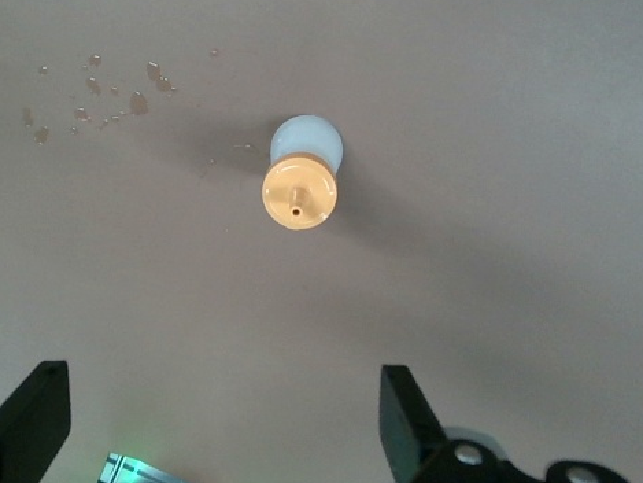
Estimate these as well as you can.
Question: gap between jaw tips and the sauce at [300, 179] (millimetres)?
Answer: 220 mm from the fingertips.

